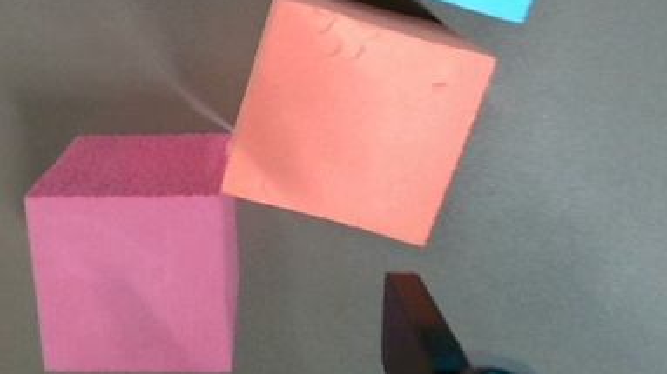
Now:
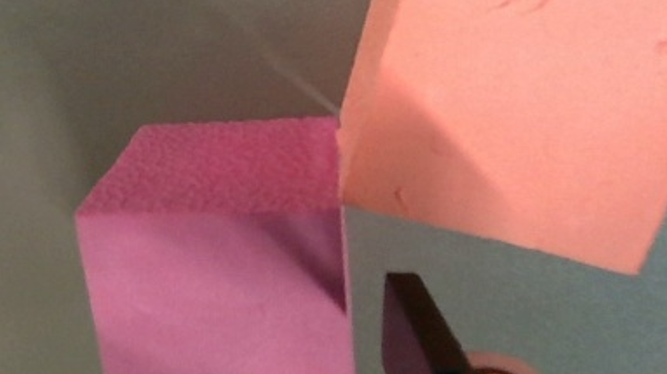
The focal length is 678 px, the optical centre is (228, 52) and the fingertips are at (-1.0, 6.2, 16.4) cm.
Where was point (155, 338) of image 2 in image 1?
[81, 293]
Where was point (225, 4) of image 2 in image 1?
[147, 42]
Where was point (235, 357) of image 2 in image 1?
[141, 308]
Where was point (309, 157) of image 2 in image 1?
[204, 161]
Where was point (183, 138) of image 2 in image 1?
[110, 146]
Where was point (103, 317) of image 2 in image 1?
[41, 276]
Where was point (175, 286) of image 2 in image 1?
[98, 253]
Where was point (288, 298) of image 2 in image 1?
[182, 262]
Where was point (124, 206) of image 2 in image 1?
[62, 191]
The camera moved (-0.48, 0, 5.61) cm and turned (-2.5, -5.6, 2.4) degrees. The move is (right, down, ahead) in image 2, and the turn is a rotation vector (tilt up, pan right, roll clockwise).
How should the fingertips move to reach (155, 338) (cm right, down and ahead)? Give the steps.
In image 1: (81, 293)
Lens distortion: small
Without the rotation = (81, 293) rotated by (2.5, 5.6, -2.4) degrees = (160, 261)
Parallax in y = 261 − 338 = -77 px
Pixels from centre = 261 − 52 = 209 px
Depth = (focal length × move down − pixels from centre × move ahead) / parallax = (678 × 0 − 209 × 5.61) / (-77) = (0 − 1172.49) / (-77) = -1172.49 / (-77) = 15.2 cm
Right of the camera = (x − centre x) × depth / focal length = (155 − 228) × 15.2 / 678 = -1.6 cm
Down from the camera = (y − centre y) × depth / focal length = (338 − 52) × 15.2 / 678 = 6.4 cm
From the fingertips = (right, down, depth) − fingertips = (-1.6, 6.4, 15.2) − (-1.0, 6.2, 16.4) = (-0.6, 0.2, -1.2) cm
Is that point where the fingertips would close? yes
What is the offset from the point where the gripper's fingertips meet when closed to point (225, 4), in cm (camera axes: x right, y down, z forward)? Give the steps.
In image 1: (147, 42)
Lens distortion: small, but the parallax is too slight for a reliable depth
Depth by eye ≈ 19.5 cm
Right of the camera = (x − centre x) × depth / focal length = (225 − 228) × 19.5 / 678 = -0.1 cm
Down from the camera = (y − centre y) × depth / focal length = (4 − 52) × 19.5 / 678 = -1.4 cm
From the fingertips = (right, down, depth) − fingertips = (-0.1, -1.4, 19.5) − (-1.0, 6.2, 16.4) = (0.9, -7.6, 3.1) cm
Is that point where the fingertips would close? no
